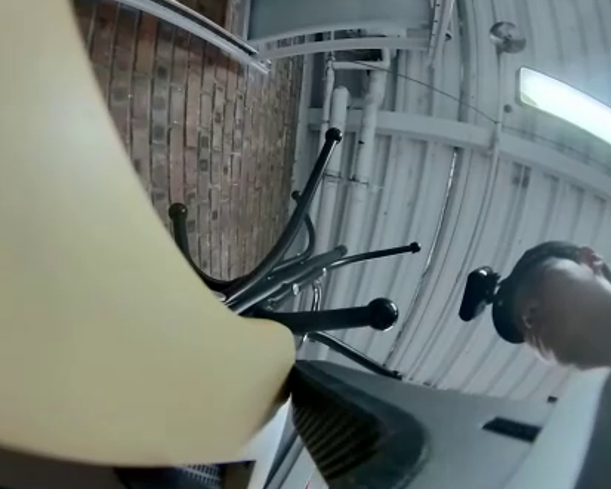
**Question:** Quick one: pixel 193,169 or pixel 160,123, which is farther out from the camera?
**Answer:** pixel 193,169

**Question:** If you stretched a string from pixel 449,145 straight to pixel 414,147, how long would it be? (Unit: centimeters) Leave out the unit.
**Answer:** 23

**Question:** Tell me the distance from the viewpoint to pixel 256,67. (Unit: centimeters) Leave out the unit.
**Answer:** 70

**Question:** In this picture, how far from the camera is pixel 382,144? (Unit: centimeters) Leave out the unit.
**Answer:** 150

